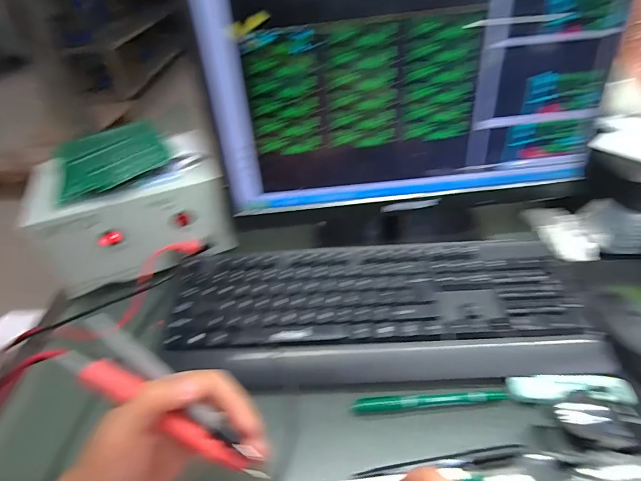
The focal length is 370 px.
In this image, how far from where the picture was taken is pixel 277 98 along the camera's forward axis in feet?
1.242

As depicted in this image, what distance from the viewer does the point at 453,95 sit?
0.393 m

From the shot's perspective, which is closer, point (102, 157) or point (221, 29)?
point (221, 29)

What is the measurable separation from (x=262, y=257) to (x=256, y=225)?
0.253 ft

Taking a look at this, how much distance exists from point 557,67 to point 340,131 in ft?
0.772

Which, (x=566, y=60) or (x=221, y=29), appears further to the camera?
(x=566, y=60)

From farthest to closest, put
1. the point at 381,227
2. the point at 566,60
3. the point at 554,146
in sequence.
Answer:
1. the point at 381,227
2. the point at 554,146
3. the point at 566,60

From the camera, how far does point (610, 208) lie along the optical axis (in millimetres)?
437

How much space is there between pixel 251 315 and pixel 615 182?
445 millimetres

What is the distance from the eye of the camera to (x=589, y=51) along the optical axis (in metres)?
0.382

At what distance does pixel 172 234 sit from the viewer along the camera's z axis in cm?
44.8

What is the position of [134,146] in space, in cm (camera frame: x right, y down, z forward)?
(-23.3, -11.8, 46.0)

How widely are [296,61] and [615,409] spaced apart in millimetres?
397

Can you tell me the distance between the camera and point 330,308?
0.384m

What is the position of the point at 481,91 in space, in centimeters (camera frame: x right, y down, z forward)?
(17.3, -15.9, 39.4)

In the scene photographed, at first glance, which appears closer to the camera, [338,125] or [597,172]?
[338,125]

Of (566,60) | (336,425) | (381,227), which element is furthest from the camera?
(381,227)

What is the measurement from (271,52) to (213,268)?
0.242m

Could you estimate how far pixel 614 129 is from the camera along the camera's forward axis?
1.484 ft

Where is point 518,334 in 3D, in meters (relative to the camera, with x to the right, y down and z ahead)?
(0.192, 0.090, 0.354)

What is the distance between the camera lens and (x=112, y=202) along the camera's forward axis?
0.411 metres

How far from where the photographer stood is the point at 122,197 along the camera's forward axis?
1.366 feet

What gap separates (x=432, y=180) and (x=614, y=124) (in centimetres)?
23.6
